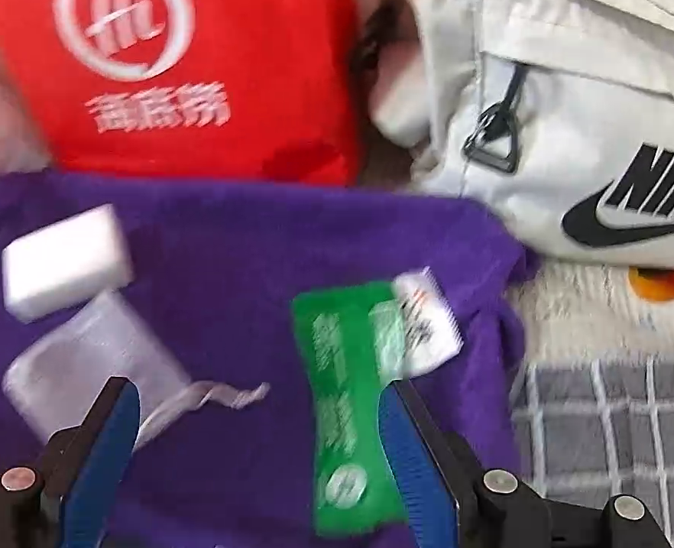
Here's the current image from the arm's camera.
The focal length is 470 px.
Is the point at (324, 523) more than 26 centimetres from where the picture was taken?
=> No
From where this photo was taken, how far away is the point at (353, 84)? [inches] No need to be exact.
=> Its depth is about 11 inches.
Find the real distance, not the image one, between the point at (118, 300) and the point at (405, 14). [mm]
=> Straight line: 254 millimetres.
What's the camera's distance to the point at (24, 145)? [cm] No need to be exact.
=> The camera is 31 centimetres from the point at (24, 145).
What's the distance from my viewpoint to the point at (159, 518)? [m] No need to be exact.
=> Close to 0.16 metres.
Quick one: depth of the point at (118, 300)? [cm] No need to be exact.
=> The point at (118, 300) sits about 26 centimetres away.
